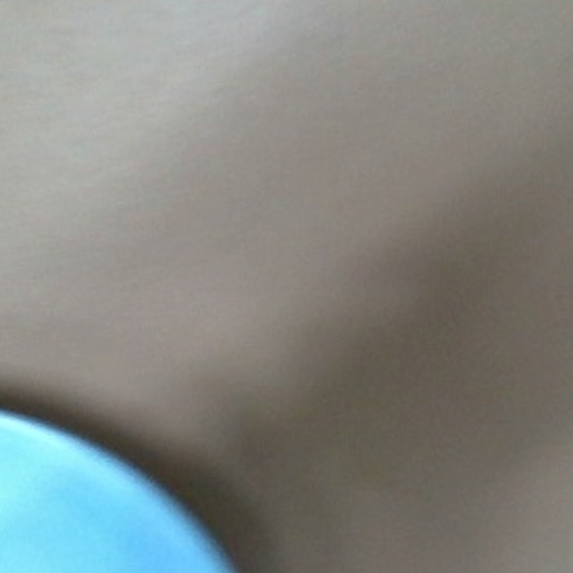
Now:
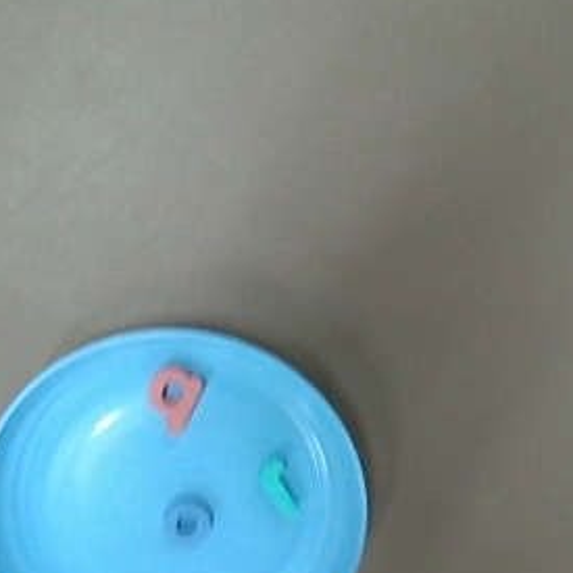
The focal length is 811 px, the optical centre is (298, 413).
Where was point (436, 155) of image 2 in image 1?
[564, 287]
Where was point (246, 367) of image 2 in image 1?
[141, 507]
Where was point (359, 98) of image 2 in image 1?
[481, 152]
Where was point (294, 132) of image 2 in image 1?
[354, 167]
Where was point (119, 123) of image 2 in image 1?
[62, 41]
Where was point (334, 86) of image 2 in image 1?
[449, 116]
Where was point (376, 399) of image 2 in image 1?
out of view
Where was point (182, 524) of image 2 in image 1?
out of view
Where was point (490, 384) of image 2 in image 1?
out of view
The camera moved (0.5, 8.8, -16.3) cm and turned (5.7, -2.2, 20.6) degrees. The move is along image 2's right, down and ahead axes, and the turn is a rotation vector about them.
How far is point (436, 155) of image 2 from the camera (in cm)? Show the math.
Match in image 1: (564, 287)
Lens distortion: small
With the camera's turn undone = (564, 287) rotated by (-5.7, 2.2, -20.6) degrees = (547, 276)
Parallax in y = 276 - 155 = 121 px
Pixels from centre = 276 - 413 = -137 px
Depth = (focal length · move down - pixels from centre · move ahead) / parallax = (811 · 8.8 - (-137) · (-16.3)) / 121 = (7136.8 - 2233.1) / 121 = 4903.7 / 121 = 40.5 cm
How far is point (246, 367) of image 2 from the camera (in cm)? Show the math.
Match in image 1: (141, 507)
Lens distortion: small
With the camera's turn undone = (141, 507) rotated by (-5.7, 2.2, -20.6) degrees = (228, 632)
Parallax in y = 632 - 367 = 265 px
Pixels from centre = 632 - 413 = 219 px
Depth = (focal length · move down - pixels from centre · move ahead) / parallax = (811 · 8.8 - 219 · (-16.3)) / 265 = (7136.8 - (-3569.7)) / 265 = 10706.5 / 265 = 40.4 cm
